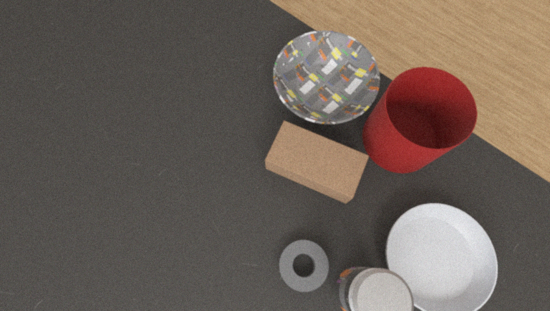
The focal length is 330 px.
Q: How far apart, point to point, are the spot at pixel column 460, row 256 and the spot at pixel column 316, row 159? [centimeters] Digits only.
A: 25.1
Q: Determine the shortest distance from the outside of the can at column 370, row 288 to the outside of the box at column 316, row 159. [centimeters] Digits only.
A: 9.2
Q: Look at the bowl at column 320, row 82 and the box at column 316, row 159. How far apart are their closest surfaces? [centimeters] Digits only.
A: 1.7
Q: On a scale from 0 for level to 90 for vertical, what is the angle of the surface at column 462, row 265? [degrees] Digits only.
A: 0
